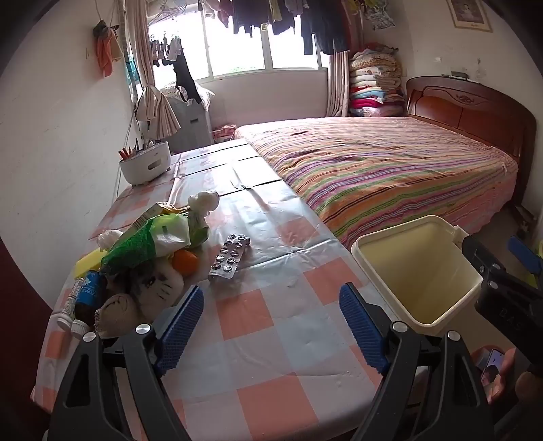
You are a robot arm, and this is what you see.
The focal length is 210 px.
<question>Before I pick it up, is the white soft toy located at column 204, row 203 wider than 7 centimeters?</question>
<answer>no</answer>
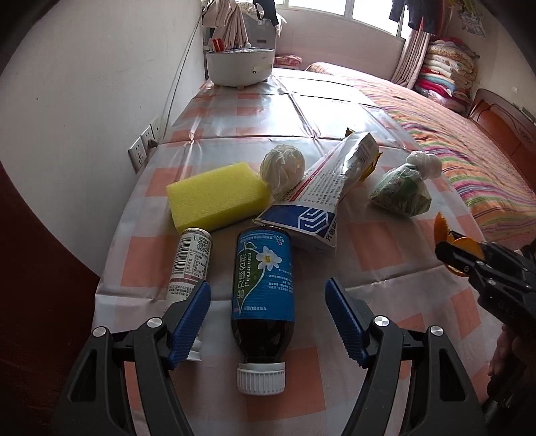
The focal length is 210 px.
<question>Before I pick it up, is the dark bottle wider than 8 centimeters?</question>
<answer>no</answer>
